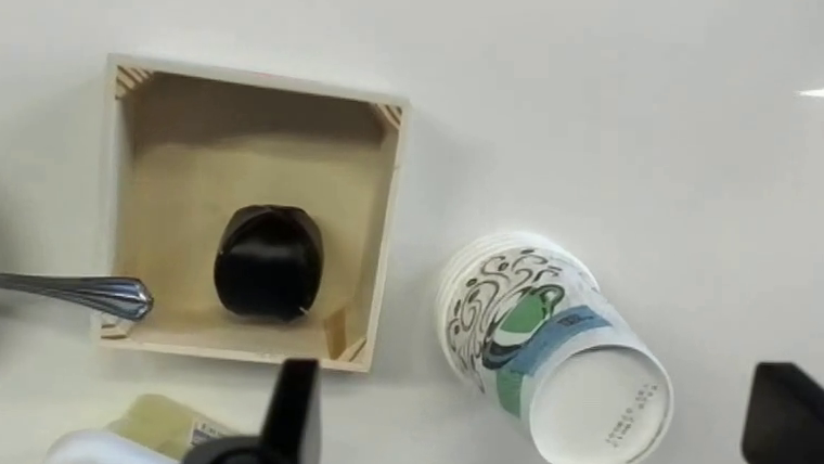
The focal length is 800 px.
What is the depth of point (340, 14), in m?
0.396
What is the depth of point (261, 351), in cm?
38.5
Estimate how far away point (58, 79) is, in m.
0.392
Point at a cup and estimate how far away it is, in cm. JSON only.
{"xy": [545, 350], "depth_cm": 31.8}
